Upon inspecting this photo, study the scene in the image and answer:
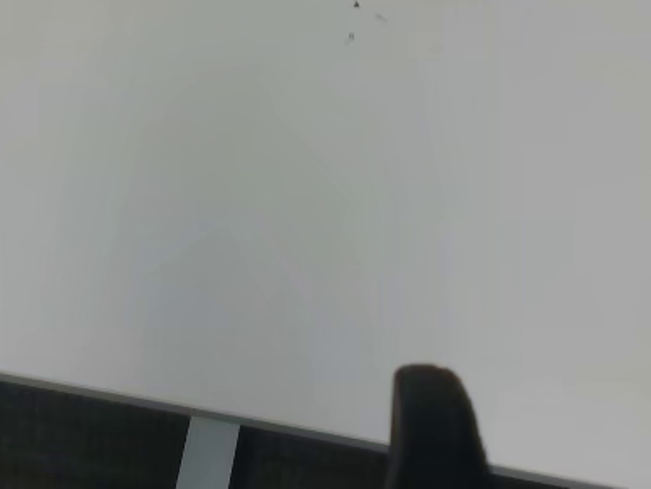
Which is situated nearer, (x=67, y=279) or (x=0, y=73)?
(x=67, y=279)

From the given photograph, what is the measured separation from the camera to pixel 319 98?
0.539m

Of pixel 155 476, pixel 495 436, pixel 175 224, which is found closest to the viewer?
pixel 495 436

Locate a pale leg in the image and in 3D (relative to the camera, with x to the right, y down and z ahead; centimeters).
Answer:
[202, 486], at (-16.6, 32.5, 139.3)

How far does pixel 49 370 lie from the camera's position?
48.0cm

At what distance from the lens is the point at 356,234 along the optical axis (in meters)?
0.511

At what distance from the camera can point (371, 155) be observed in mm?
527

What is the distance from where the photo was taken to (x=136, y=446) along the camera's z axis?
1.417 meters

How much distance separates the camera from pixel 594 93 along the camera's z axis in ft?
1.790

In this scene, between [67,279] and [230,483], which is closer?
[67,279]

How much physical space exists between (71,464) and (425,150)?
1023 mm

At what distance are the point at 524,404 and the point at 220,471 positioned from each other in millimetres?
976

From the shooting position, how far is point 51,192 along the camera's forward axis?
20.21 inches

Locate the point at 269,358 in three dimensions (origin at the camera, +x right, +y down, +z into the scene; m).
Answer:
(-0.027, 0.054, 0.486)

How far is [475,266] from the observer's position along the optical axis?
50.7cm

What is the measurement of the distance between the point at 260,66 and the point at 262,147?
48mm

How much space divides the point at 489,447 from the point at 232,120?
20.7 cm

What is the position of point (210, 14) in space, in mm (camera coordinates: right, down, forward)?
(-63, -126, 556)
